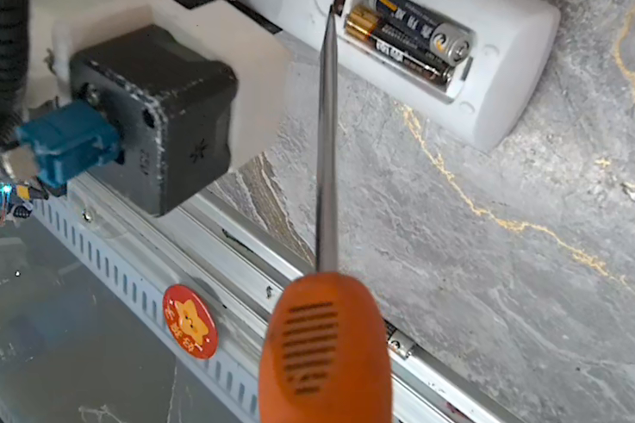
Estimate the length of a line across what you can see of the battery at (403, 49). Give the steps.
True size ≈ 4.5 cm
Edge pixels: (346, 15), (450, 77)
Size in pixels = √((450 − 346)² + (77 − 15)²) = 121 px
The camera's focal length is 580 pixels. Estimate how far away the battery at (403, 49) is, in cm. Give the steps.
Depth = focal length × true size / size in pixels = 580 × 4.5 / 121 = 21.6 cm
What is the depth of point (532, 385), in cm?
23.4
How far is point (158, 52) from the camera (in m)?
0.133
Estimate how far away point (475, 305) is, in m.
0.241
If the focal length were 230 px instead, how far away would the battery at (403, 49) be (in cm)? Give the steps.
Depth = focal length × true size / size in pixels = 230 × 4.5 / 121 = 8.6 cm
